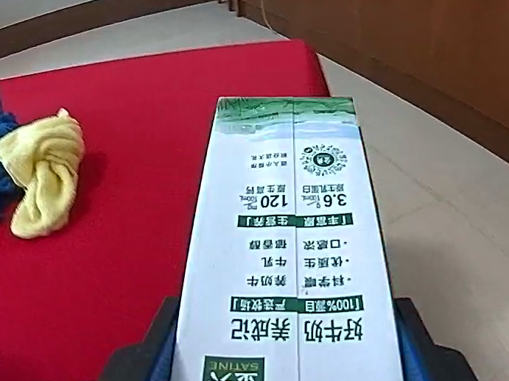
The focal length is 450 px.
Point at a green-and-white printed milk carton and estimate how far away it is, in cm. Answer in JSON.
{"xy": [292, 273], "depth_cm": 11.1}
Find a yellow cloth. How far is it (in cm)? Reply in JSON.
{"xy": [45, 173], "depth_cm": 31.3}
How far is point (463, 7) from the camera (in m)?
1.076
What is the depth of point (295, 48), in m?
0.586
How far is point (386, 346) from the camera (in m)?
0.096
